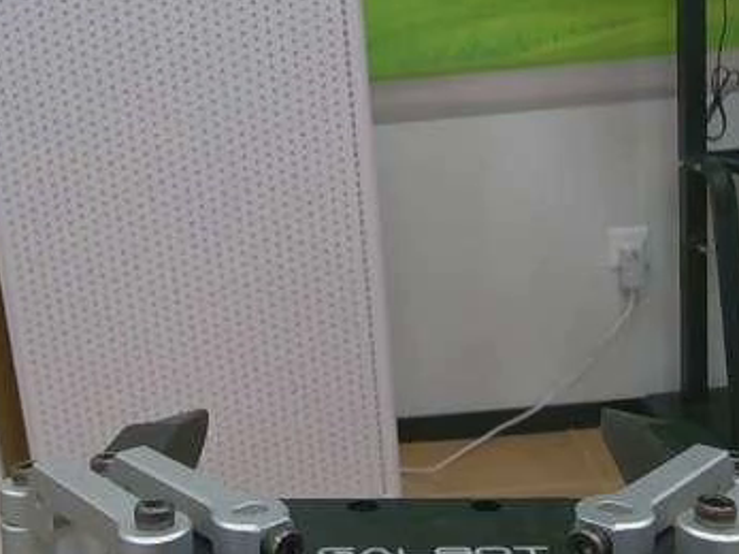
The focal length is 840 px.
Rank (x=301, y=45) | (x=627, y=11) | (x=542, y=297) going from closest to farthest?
(x=301, y=45), (x=627, y=11), (x=542, y=297)

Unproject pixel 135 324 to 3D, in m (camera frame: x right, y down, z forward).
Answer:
(-0.339, 0.069, 1.218)

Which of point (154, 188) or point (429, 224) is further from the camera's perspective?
point (429, 224)

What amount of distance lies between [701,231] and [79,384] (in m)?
1.14

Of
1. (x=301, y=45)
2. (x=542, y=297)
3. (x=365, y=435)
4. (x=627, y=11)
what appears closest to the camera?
(x=301, y=45)

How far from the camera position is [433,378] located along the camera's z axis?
1810 millimetres

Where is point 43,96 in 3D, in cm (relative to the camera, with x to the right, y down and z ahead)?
(-44.7, -24.7, 113.4)

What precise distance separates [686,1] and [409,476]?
41.22 inches

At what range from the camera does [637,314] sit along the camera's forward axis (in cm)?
177.9

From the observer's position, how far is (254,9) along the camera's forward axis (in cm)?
111.1

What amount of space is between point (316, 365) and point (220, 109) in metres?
0.39

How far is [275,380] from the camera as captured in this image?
1242 millimetres

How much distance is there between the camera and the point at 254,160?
1162mm

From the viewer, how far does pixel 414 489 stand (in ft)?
5.35

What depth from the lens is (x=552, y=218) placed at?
5.659 feet

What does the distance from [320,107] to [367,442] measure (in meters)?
0.50

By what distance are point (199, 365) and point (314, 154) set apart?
1.160 feet

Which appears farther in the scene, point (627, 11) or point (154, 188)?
point (627, 11)

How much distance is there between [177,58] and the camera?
3.691 ft

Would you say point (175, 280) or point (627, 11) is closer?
point (175, 280)

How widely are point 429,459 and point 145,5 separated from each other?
3.531 ft

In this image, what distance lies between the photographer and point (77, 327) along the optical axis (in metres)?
1.22

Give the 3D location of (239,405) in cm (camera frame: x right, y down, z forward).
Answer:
(-19.1, 19.0, 125.1)
